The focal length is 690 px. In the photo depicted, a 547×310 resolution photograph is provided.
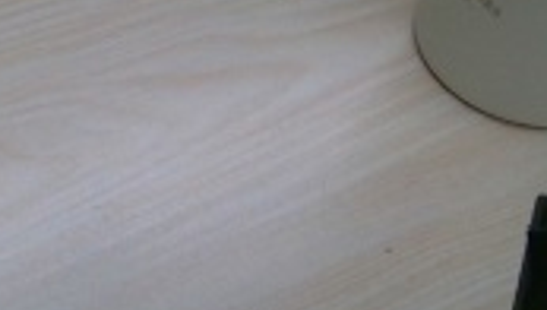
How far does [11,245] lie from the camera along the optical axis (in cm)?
20.9

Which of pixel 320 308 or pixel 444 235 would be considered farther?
pixel 444 235

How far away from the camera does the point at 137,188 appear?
23.0cm

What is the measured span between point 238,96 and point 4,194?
9.3 centimetres

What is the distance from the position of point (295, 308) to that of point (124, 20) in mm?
130

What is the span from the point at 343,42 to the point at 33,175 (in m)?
0.133

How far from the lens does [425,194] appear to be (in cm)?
25.3

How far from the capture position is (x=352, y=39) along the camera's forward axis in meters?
0.286

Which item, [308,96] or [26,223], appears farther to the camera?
[308,96]

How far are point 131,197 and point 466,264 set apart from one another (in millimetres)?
111

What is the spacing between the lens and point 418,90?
0.278 meters

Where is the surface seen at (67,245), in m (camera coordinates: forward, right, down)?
(0.213, -0.066, 0.029)

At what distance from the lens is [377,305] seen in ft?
0.743

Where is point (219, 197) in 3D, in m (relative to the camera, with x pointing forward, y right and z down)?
(0.235, -0.019, 0.014)

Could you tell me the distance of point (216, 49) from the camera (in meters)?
0.270

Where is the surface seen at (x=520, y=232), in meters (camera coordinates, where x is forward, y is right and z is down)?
(0.252, 0.080, 0.026)

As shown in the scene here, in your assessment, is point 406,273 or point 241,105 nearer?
point 406,273

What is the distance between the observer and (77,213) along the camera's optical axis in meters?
0.220

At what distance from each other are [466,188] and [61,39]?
6.16 inches

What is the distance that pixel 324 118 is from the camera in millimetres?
262

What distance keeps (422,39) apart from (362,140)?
5.2cm
